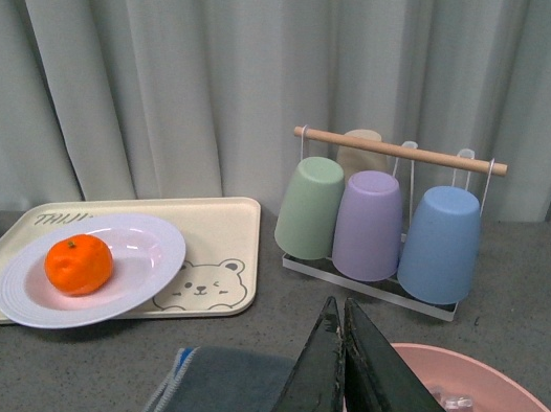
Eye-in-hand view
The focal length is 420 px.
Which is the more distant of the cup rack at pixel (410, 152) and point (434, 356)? the cup rack at pixel (410, 152)
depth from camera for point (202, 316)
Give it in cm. around 47.4 centimeters
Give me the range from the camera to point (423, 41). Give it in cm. around 56.4 centimeters
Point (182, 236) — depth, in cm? around 56.5 centimeters
